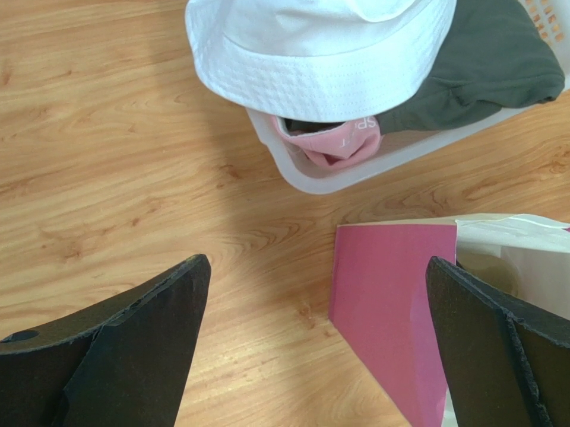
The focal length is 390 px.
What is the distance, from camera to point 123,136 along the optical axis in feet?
1.41

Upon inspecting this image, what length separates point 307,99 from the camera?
1.001 ft

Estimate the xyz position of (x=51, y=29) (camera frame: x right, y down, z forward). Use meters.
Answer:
(-0.247, -0.196, 0.432)

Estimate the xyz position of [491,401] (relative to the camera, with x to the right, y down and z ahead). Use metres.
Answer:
(0.050, 0.046, 0.088)

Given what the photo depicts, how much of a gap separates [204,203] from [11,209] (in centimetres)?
19.1

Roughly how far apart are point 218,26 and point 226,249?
0.23m

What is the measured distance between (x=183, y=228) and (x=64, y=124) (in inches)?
6.49

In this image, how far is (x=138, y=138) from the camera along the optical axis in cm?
43.1

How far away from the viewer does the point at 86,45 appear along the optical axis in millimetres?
434

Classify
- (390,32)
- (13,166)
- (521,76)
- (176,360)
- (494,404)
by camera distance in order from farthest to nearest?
(13,166), (521,76), (390,32), (176,360), (494,404)

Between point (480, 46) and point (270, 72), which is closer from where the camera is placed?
point (270, 72)

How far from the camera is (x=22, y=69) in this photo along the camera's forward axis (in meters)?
0.43

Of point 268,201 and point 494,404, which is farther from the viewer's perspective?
point 268,201

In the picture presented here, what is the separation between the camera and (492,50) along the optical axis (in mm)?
332

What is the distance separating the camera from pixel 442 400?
0.553ft

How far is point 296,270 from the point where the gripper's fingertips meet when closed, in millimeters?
289

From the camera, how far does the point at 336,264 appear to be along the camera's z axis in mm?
417

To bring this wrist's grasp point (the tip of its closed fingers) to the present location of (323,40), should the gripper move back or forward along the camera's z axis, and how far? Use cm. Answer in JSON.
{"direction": "forward", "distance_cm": 12.8}

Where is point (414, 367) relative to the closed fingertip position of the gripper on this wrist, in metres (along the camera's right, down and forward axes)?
(0.054, 0.060, 0.045)

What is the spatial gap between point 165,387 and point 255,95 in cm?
24.5

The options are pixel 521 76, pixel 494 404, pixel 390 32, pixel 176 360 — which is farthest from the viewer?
pixel 521 76

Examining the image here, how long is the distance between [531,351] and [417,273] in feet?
0.43

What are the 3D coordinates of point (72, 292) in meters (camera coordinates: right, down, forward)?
(-0.217, 0.081, 0.415)

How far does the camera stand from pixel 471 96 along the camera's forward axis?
0.32m

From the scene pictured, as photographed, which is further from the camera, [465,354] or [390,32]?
[390,32]

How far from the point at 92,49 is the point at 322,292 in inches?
14.36

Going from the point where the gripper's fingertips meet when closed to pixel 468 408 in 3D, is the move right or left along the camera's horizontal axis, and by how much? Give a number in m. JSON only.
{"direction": "right", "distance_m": 0.038}
